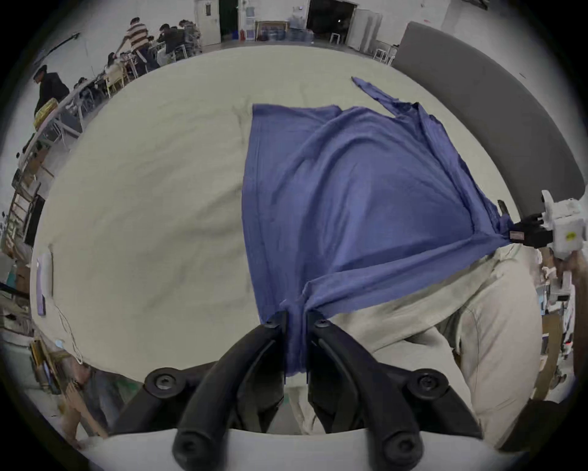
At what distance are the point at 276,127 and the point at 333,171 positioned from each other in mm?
127

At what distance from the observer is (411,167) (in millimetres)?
244

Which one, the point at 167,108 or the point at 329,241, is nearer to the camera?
the point at 329,241

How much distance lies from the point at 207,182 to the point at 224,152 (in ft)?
0.190

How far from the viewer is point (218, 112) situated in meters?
0.269

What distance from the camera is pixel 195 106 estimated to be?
0.280m

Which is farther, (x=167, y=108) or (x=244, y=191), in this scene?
(x=167, y=108)

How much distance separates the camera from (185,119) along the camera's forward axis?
0.260m

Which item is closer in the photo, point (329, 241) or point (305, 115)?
point (329, 241)

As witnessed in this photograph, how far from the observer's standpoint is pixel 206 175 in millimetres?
210

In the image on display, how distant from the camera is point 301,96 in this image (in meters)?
0.312

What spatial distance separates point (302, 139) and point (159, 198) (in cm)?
22.5

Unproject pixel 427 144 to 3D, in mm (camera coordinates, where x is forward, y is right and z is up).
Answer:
(279, 298, 204)

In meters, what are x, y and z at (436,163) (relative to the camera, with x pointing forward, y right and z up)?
(0.263, 0.296, 0.150)

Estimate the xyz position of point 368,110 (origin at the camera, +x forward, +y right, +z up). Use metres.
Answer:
(0.283, 0.156, 0.262)

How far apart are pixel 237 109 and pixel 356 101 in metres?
0.288

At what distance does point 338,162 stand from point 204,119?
26.6 cm

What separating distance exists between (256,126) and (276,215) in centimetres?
17.4

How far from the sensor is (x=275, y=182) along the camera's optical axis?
0.205m

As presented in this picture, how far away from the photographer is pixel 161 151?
0.225 m

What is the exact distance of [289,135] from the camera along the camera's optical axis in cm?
24.0
